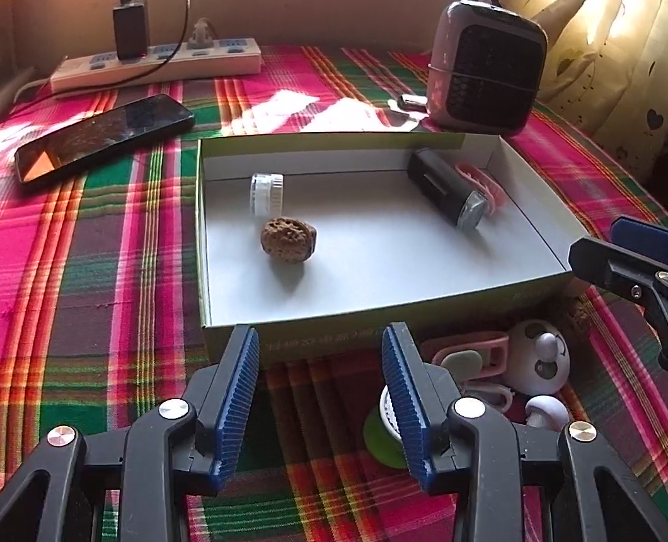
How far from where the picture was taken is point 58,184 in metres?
0.233

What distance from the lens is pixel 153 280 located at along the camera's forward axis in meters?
0.197

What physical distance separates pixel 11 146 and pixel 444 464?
16.05 inches

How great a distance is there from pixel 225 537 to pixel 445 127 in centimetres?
37.8

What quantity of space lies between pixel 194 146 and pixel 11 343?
0.661 feet

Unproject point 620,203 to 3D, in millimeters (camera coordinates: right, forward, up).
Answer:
(315, 337, 66)

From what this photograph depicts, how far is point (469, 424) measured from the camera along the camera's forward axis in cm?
7.6

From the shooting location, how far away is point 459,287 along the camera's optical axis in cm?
22.2

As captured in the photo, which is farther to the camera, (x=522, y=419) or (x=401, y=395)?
(x=522, y=419)

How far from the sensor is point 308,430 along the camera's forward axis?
0.159 m

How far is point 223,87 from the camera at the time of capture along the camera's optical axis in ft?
1.202

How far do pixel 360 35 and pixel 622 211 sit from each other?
18.11 inches

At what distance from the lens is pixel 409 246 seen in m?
0.240

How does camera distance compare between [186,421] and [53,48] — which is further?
[53,48]

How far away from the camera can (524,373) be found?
175 mm

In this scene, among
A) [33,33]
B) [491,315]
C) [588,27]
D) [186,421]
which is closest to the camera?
[186,421]

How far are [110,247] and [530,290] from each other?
24.2 centimetres

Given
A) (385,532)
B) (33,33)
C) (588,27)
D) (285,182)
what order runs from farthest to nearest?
(588,27) > (33,33) > (285,182) > (385,532)

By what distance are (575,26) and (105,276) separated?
0.777 meters

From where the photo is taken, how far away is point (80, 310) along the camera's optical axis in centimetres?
17.6

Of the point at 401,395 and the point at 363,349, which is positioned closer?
the point at 401,395

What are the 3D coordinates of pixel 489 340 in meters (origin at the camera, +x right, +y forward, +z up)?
(0.074, 0.174, -0.035)

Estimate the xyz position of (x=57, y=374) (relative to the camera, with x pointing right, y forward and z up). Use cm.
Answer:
(-13.4, 15.0, -5.5)
